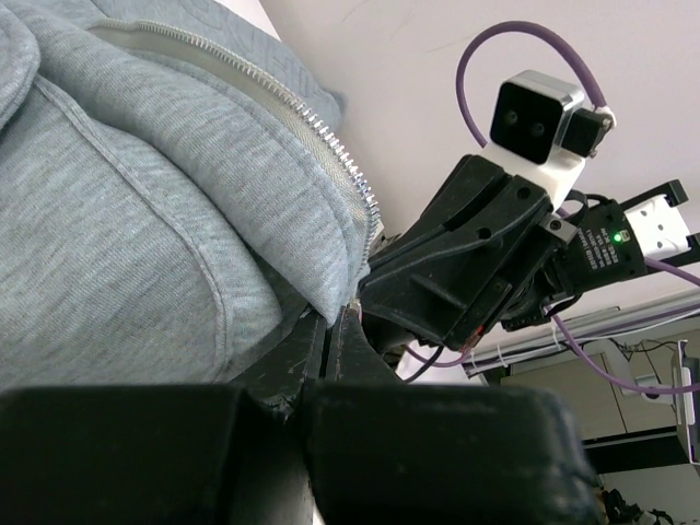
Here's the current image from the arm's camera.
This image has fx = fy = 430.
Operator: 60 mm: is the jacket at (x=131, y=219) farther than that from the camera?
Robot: Yes
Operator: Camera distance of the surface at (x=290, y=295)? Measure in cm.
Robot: 13.2 cm
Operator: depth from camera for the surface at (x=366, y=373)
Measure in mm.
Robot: 85 mm
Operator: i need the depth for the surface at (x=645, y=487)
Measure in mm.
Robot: 3181 mm
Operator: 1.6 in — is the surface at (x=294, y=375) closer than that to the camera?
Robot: No
